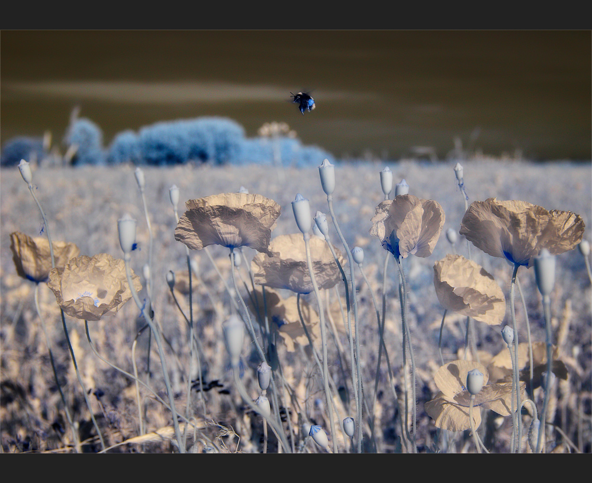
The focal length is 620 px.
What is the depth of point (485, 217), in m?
0.358
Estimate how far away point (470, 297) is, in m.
0.371
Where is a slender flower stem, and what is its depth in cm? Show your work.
Location: (355, 317)
Opposite edges: (330, 194), (360, 452)
Span in pixels = sqrt((360 - 330)^2 + (452 - 194)^2) = 260 px
Actual span ≈ 14.8 cm
Depth = focal length * actual span / span in pixels = 620 * 14.8 / 260 = 35.3 cm
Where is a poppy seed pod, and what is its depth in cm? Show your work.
Location: (234, 338)
Opposite edges: (232, 315), (235, 367)
Span in pixels = sqrt((235 - 232)^2 + (367 - 315)^2) = 52 px
Actual span ≈ 2.3 cm
Depth = focal length * actual span / span in pixels = 620 * 2.3 / 52 = 27.4 cm
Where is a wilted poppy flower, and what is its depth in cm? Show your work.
Location: (520, 230)
Opposite edges: (461, 225), (583, 233)
Span in pixels = sqrt((583 - 461)^2 + (233 - 225)^2) = 122 px
Actual span ≈ 6.9 cm
Depth = focal length * actual span / span in pixels = 620 * 6.9 / 122 = 35.1 cm
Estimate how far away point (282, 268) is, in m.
0.391
